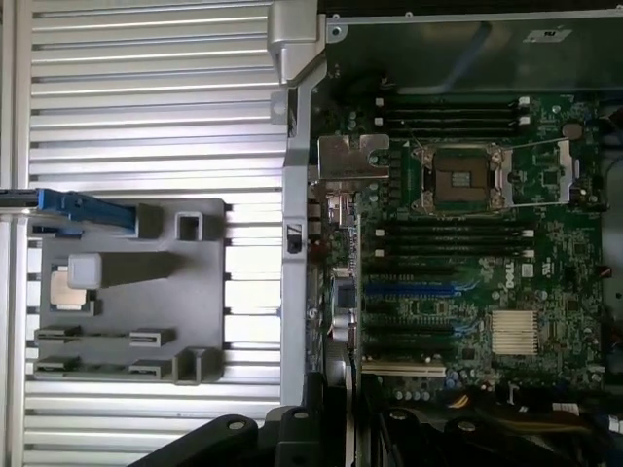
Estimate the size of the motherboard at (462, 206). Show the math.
Actual size ≈ 30.6 cm
Opposite edges: (455, 96), (475, 386)
Size in pixels = √((475 - 455)² + (386 - 96)²) = 291 px
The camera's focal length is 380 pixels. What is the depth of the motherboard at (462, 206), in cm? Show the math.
Depth = focal length × actual size / size in pixels = 380 × 30.6 / 291 = 40.0 cm
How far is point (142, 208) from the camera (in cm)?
41.1
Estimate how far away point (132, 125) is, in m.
0.457
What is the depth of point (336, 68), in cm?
34.9
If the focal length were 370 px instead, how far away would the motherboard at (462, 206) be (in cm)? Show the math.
Depth = focal length × actual size / size in pixels = 370 × 30.6 / 291 = 38.9 cm
